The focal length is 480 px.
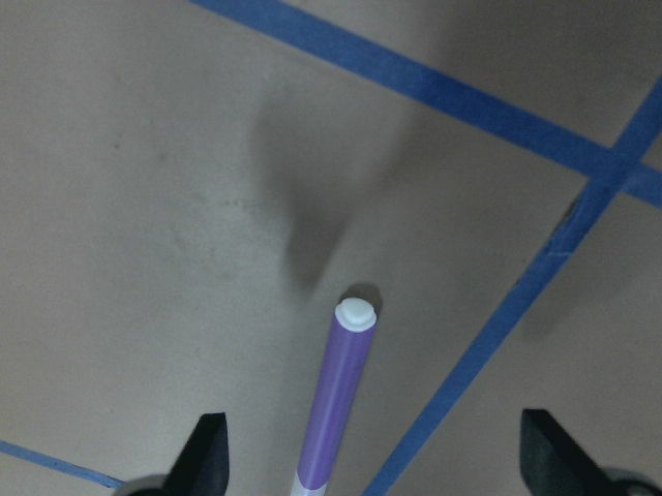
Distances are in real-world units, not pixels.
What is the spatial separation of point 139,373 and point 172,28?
0.466 feet

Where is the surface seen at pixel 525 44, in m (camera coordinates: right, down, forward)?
(0.053, -0.057, 0.133)

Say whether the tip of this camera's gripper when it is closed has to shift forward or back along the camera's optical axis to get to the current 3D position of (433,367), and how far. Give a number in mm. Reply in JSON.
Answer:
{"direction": "forward", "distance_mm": 33}

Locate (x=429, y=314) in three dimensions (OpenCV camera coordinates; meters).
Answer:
(0.036, 0.024, 0.181)

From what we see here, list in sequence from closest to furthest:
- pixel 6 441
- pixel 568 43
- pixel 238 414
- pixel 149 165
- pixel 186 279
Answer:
1. pixel 568 43
2. pixel 149 165
3. pixel 186 279
4. pixel 238 414
5. pixel 6 441

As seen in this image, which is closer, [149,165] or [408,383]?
[149,165]

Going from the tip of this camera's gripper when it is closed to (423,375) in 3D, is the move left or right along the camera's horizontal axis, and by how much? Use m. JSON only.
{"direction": "right", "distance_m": 0.024}

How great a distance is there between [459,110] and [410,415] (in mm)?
130

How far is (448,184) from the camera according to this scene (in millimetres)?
155

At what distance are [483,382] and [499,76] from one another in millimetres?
119

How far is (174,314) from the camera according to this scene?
0.191 metres

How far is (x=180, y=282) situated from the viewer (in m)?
0.183

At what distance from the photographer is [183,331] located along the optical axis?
19.5cm

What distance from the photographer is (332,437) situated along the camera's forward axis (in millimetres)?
202

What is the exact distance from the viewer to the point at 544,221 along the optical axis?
0.520ft

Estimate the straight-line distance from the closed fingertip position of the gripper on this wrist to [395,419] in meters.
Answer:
0.053

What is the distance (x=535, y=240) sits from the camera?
6.37 inches

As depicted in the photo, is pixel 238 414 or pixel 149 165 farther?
pixel 238 414

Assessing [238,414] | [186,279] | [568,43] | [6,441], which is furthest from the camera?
[6,441]

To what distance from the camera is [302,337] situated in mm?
191

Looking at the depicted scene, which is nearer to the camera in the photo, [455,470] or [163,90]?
[163,90]

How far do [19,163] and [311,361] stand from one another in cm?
12.8

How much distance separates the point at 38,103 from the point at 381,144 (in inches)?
4.34

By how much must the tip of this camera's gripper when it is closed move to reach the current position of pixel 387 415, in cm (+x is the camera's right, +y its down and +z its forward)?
(1.1, 1.5, 4.8)

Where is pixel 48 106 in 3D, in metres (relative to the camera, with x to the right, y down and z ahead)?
(-0.091, -0.046, 0.153)

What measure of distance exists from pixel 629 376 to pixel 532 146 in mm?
106

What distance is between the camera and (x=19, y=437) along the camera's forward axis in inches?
9.35
